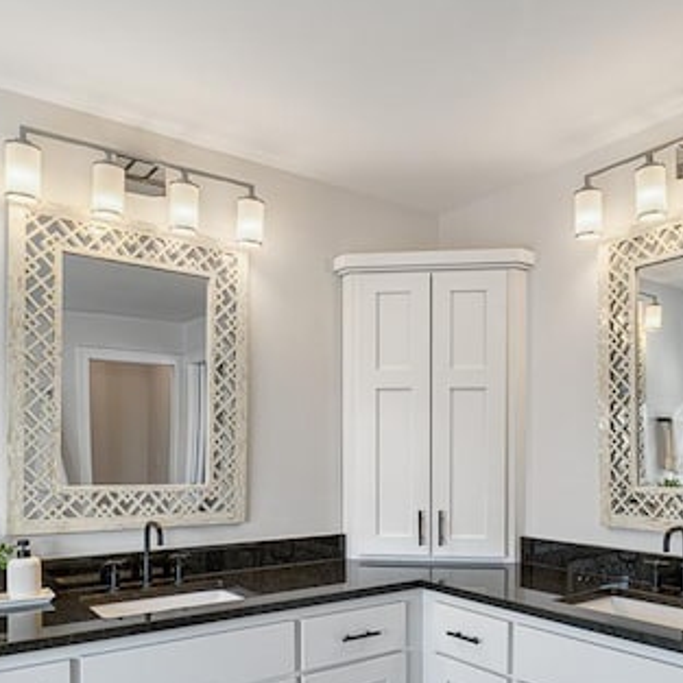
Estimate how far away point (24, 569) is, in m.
1.915
